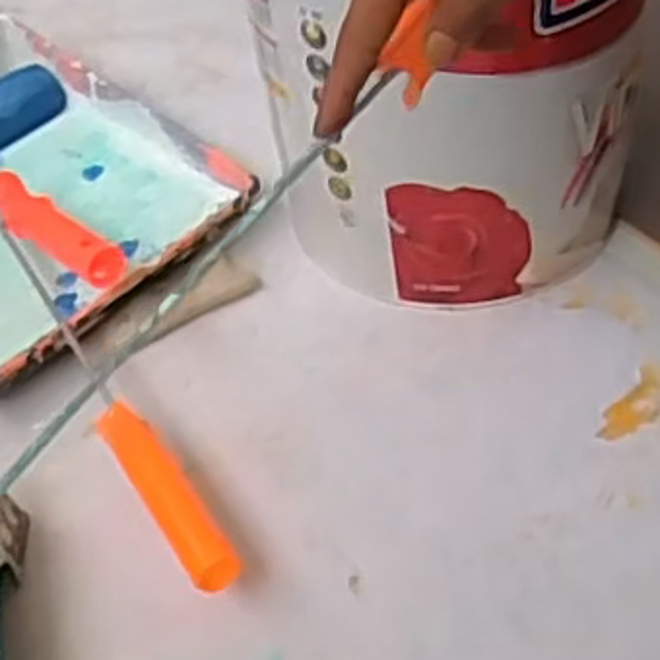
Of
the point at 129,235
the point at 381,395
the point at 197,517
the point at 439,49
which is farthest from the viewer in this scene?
the point at 129,235

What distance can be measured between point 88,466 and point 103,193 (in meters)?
0.252

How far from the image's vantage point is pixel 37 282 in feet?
2.800

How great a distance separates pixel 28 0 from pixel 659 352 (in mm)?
744

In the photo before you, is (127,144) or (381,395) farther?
(127,144)

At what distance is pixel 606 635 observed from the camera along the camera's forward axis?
2.173ft

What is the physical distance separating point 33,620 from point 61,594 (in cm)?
2.0

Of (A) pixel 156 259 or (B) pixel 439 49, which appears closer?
(B) pixel 439 49

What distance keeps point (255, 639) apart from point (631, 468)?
0.805 feet

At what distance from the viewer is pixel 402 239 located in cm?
79.4

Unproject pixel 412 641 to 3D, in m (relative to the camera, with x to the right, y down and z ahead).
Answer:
(0.045, 0.169, 0.671)

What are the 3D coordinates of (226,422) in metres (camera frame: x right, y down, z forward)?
(-0.067, 0.059, 0.783)

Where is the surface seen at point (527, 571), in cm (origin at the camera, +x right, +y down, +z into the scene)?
(11.2, 13.6, 69.4)

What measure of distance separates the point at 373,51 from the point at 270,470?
0.373 meters

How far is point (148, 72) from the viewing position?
3.496ft

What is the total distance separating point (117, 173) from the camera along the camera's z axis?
940 millimetres

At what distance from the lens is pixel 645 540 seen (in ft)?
2.277

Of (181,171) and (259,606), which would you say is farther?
(181,171)

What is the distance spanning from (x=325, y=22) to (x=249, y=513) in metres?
0.297

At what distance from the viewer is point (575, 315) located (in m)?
0.823

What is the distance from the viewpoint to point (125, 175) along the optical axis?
941mm

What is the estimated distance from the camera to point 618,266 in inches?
33.23

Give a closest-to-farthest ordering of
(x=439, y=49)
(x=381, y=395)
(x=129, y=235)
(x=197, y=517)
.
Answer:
(x=439, y=49) → (x=197, y=517) → (x=381, y=395) → (x=129, y=235)
